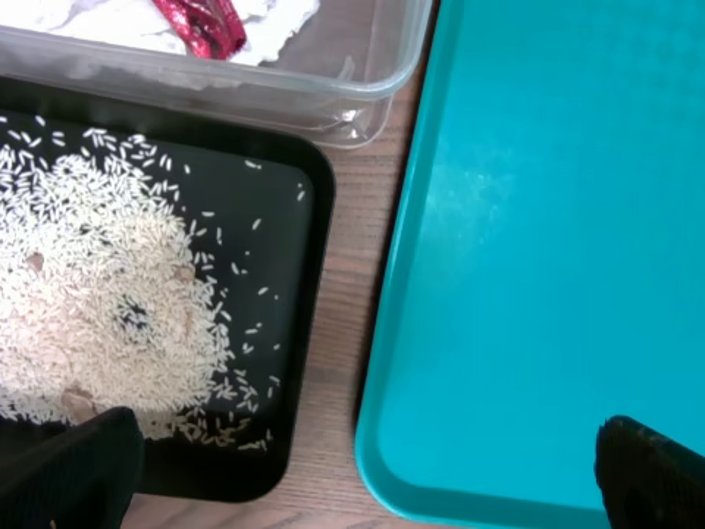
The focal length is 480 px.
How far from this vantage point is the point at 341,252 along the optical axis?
28.0cm

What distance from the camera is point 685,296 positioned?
0.297 metres

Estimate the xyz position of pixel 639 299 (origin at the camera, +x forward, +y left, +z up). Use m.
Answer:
(0.295, -0.183, -0.022)

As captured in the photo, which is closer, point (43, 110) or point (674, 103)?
point (43, 110)

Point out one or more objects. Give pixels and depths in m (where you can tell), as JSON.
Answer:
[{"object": "black tray", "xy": [285, 428], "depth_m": 0.276}, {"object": "crumpled white napkin", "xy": [122, 16]}, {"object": "crinkled red wrapper", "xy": [201, 22], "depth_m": 0.229}, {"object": "clear plastic tub", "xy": [370, 88]}]

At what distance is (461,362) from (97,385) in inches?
8.26

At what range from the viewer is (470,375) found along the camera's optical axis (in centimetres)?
29.0

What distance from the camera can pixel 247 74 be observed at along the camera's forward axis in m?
0.171

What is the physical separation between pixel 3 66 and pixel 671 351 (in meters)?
0.392

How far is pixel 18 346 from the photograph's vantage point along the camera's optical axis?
10.43 inches

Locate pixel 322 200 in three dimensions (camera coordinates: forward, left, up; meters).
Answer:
(0.263, 0.016, 0.035)

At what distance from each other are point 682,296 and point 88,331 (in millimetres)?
359

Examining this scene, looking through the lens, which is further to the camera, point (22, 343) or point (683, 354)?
point (683, 354)

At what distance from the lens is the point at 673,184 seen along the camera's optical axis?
0.290 meters

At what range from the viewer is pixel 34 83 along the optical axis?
8.82 inches

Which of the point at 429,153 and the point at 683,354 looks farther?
the point at 683,354

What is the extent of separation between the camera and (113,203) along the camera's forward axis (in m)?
0.264

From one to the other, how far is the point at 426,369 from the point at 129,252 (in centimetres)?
18.3
